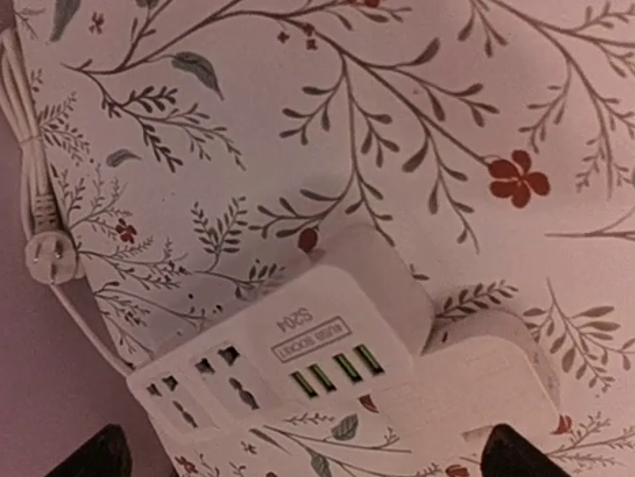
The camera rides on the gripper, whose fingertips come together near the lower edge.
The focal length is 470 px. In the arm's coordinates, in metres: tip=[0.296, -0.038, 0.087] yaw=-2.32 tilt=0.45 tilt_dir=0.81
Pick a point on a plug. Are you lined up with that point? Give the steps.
Plug: at (51, 251)
Spot straight below the gripper: (388, 317)
Gap right in the image ~ -0.212 m
Gap up in the image ~ -0.040 m, after correcting for the viewing angle (in raw pixels, the point is above the landing spot)
Image right, in the arm's axes = (cos(yaw), sin(yaw)) = (cos(-2.32), sin(-2.32)) = (-0.681, -0.732)
Image up, in the arm's axes = (-sin(yaw), cos(yaw)) = (0.732, -0.681)
Move = gap right * image right + gap up * image up = -0.212 * (-0.681, -0.732) + (-0.040) * (0.732, -0.681) = (0.115, 0.182) m
Goal = tip + move = (0.296, -0.038) + (0.115, 0.182) = (0.411, 0.144) m
Distance to move = sqrt(0.115**2 + 0.182**2) = 0.215 m
Lined up (within 0.02 m)? 0.215 >= 0.02, so no
